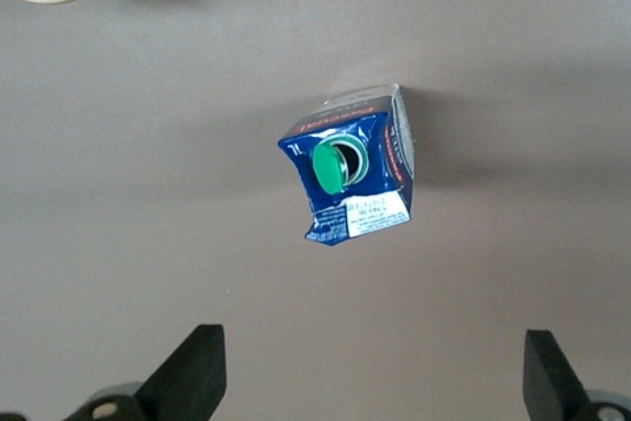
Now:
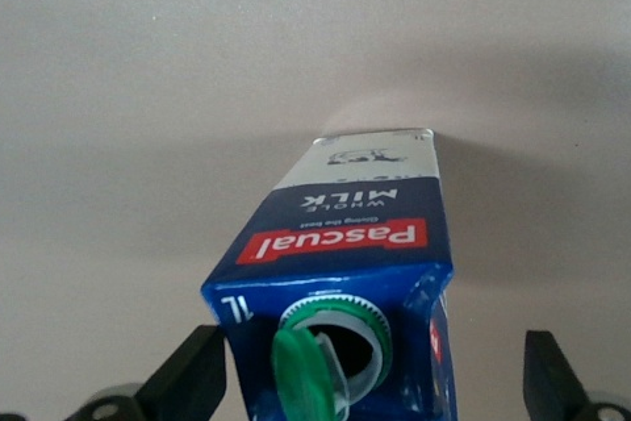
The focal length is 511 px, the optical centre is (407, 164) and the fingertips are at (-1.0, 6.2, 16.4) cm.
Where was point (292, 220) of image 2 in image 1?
[316, 120]
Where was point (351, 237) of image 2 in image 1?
[343, 116]
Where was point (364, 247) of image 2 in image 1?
[351, 118]
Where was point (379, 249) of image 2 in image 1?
[356, 115]
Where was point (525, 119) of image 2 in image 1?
[459, 70]
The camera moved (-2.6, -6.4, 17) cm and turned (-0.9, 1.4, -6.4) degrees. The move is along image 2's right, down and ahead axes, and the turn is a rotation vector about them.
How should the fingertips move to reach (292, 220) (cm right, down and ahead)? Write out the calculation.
Same point in image 1: (316, 120)
Lens distortion: small
Without the rotation = (316, 120) rotated by (0.9, -1.4, 6.4) degrees = (309, 101)
Disparity in y = 101 - 220 = -119 px
Pixels from centre = 101 - 164 = -63 px
Depth = (focal length · move down - pixels from centre · move ahead) / disparity = (511 · (-6.4) - (-63) · 17) / (-119) = (-3270.4 - (-1071)) / (-119) = -2199.4 / (-119) = 18.5 cm
Right of the camera = (x - centre x) · depth / focal length = (292 - 407) · 18.5 / 511 = -4.2 cm
Down from the camera = (y - centre y) · depth / focal length = (220 - 164) · 18.5 / 511 = 2.0 cm
Offset = (right, down, depth) - fingertips = (-4.2, 2.0, 18.5) - (-1.0, 6.2, 16.4) = (-3.2, -4.2, 2.1) cm
Between the fingers? no
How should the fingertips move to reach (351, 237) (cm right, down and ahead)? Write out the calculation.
Same point in image 1: (343, 116)
Lens distortion: small
Without the rotation = (343, 116) rotated by (0.9, -1.4, 6.4) degrees = (336, 100)
Disparity in y = 100 - 237 = -137 px
Pixels from centre = 100 - 164 = -64 px
Depth = (focal length · move down - pixels from centre · move ahead) / disparity = (511 · (-6.4) - (-64) · 17) / (-137) = (-3270.4 - (-1088)) / (-137) = -2182.4 / (-137) = 15.9 cm
Right of the camera = (x - centre x) · depth / focal length = (351 - 407) · 15.9 / 511 = -1.7 cm
Down from the camera = (y - centre y) · depth / focal length = (237 - 164) · 15.9 / 511 = 2.3 cm
Offset = (right, down, depth) - fingertips = (-1.7, 2.3, 15.9) - (-1.0, 6.2, 16.4) = (-0.7, -3.9, -0.5) cm
Between the fingers? no
